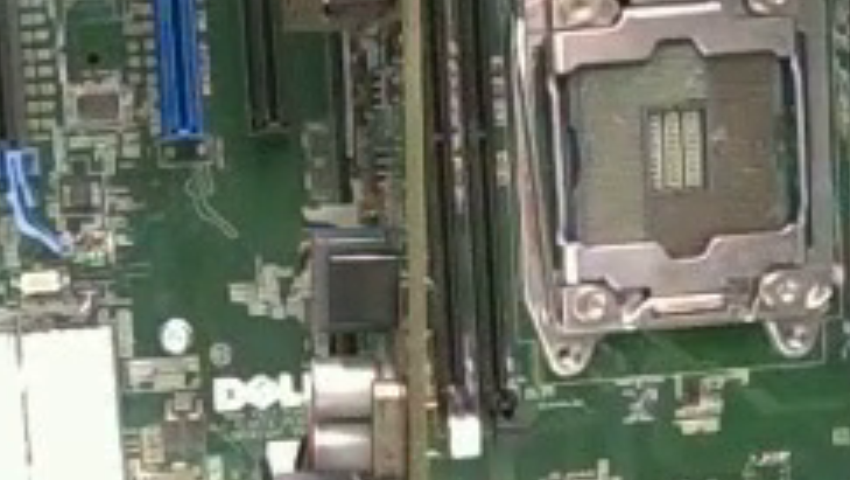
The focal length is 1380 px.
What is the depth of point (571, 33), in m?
0.318
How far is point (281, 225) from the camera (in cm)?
32.4
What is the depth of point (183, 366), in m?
0.326
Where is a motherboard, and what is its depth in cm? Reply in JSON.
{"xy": [75, 201], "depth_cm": 31.9}
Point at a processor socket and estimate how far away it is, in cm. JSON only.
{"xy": [673, 89], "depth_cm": 32.3}
